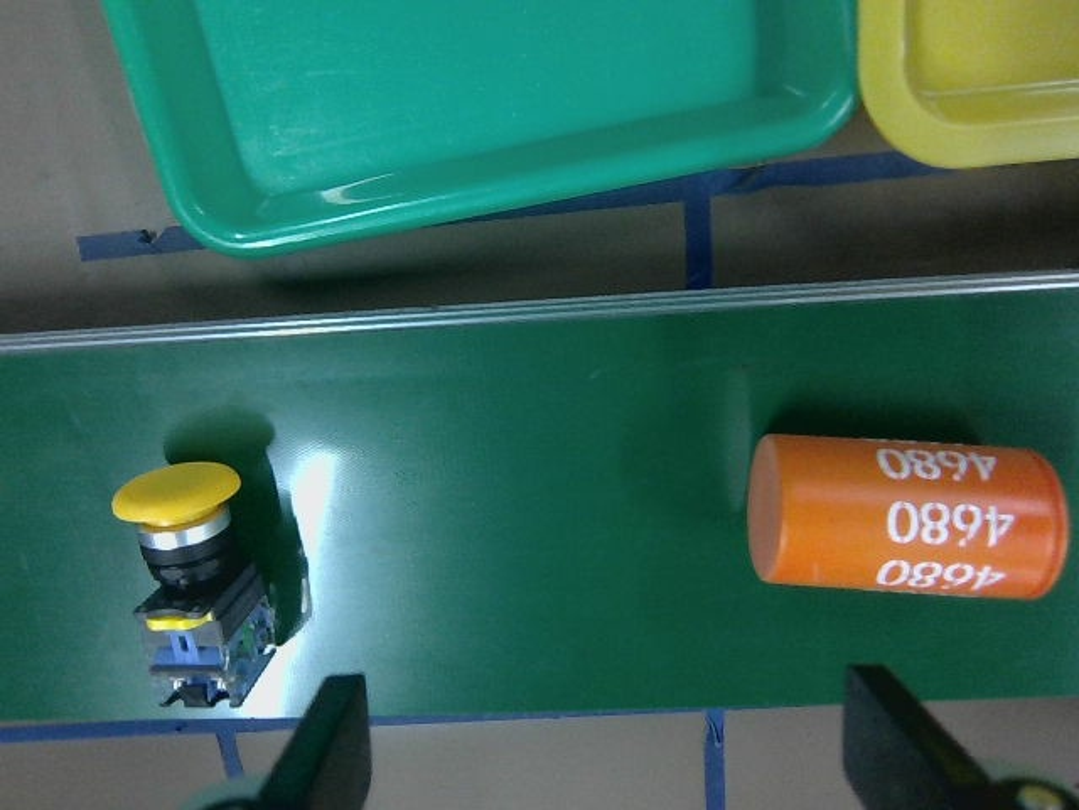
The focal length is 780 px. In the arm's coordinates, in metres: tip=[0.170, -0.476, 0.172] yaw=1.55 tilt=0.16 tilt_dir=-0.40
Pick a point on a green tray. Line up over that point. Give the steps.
Green tray: at (305, 125)
Going straight down, the gripper lands at: (597, 492)
Offset right in the picture ≈ -0.110 m
Offset up in the picture ≈ 0.125 m
Picture right, in the arm's axes = (cos(yaw), sin(yaw)) = (cos(1.55), sin(1.55)) = (0.021, 1.000)
Picture up, in the arm's axes = (-sin(yaw), cos(yaw)) = (-1.000, 0.021)
Move = offset right × picture right + offset up × picture up = -0.110 × (0.021, 1.000) + 0.125 × (-1.000, 0.021) = (-0.127, -0.107) m
Goal = tip + move = (0.170, -0.476) + (-0.127, -0.107) = (0.043, -0.583) m
Length of the move = √((-0.127)² + (-0.107)²) = 0.166 m
Already lined up (within 0.02 m)? 0.166 ≥ 0.02, so no
